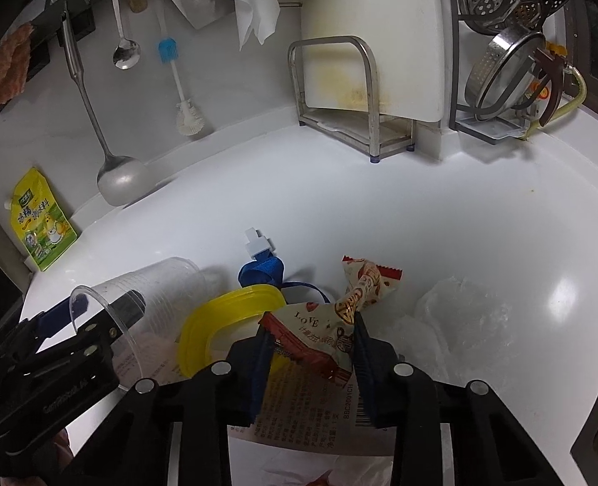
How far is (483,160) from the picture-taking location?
0.977ft

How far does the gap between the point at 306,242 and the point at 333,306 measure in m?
0.122

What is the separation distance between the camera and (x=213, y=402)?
60 mm

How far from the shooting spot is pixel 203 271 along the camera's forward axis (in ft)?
0.750

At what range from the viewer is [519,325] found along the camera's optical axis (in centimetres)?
13.3

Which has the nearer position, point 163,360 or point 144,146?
point 163,360

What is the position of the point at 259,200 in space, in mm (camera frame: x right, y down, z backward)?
(-46, -49, -293)

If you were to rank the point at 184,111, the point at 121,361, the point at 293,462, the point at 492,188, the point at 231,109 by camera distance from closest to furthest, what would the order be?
the point at 293,462 < the point at 121,361 < the point at 492,188 < the point at 184,111 < the point at 231,109

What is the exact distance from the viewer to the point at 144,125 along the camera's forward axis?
34.0 cm

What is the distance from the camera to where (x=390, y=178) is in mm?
285

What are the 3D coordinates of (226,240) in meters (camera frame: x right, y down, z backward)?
(-0.074, -0.003, -0.253)

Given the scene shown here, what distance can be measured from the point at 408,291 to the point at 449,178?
0.185m

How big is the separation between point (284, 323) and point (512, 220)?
0.267 meters

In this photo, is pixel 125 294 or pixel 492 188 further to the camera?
pixel 492 188

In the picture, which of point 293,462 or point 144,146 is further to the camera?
point 144,146

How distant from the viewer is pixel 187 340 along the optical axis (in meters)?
0.144

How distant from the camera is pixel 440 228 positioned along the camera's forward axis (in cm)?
21.6

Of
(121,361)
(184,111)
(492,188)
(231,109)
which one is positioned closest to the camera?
(121,361)

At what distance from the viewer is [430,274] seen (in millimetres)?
183

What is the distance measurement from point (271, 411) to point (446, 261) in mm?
175

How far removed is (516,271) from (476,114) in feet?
0.703

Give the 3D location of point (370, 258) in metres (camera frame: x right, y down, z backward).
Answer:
(0.059, 0.013, -0.206)

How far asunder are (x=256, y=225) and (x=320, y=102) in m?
0.251
